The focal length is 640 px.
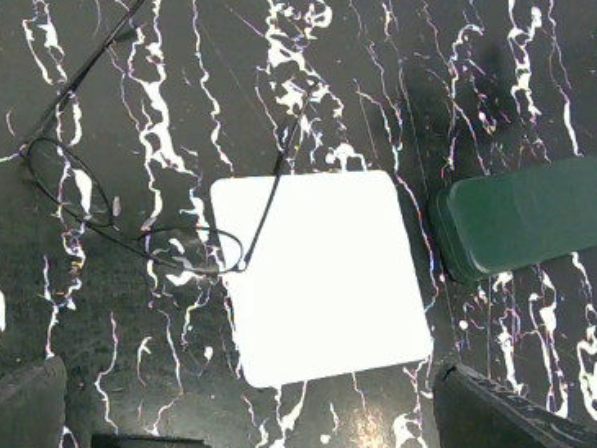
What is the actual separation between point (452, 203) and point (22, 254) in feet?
0.922

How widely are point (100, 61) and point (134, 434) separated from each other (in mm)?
231

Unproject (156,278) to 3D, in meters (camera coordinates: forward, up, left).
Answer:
(0.374, -0.033, 0.085)

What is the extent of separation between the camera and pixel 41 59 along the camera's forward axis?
390 millimetres

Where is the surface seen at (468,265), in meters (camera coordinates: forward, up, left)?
(0.446, -0.030, -0.116)

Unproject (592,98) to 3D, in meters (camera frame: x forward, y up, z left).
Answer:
(0.591, 0.108, -0.258)

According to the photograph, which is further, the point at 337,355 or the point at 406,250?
the point at 406,250

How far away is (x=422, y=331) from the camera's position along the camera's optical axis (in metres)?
0.439

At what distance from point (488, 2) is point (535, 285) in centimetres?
24.7

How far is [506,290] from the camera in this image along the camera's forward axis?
48.2 cm

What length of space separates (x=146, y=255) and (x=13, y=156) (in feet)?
0.311

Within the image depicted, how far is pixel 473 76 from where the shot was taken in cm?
53.8

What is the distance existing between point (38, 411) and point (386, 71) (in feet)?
1.388

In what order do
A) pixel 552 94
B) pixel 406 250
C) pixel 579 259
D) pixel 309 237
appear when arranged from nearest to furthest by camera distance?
pixel 309 237
pixel 406 250
pixel 579 259
pixel 552 94

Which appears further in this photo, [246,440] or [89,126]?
[89,126]

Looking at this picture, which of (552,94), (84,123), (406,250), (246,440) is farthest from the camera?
(552,94)

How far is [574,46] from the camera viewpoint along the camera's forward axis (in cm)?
60.2

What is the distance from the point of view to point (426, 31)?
1.742 feet

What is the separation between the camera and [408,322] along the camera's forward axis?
0.436m

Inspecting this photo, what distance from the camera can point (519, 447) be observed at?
102 millimetres

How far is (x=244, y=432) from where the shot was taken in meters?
0.366

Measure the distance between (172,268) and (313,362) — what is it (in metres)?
0.106

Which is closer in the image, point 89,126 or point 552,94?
point 89,126
